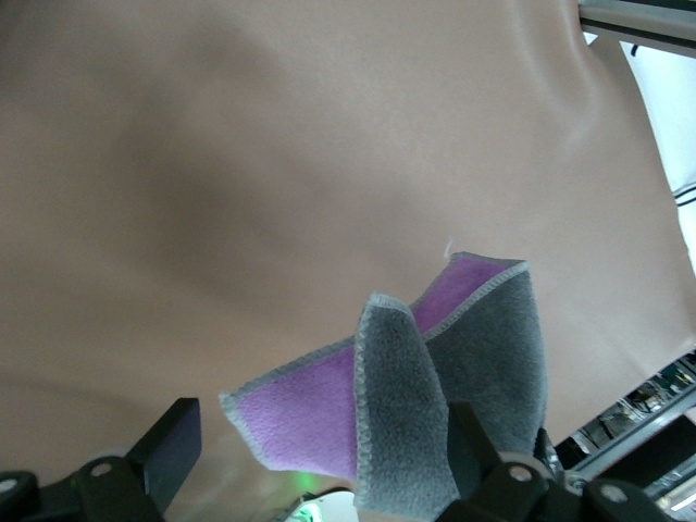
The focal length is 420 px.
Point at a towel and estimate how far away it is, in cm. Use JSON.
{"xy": [302, 418], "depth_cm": 18.5}
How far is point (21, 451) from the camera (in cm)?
60.2
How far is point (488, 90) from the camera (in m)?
0.518
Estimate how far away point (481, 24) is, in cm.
46.6
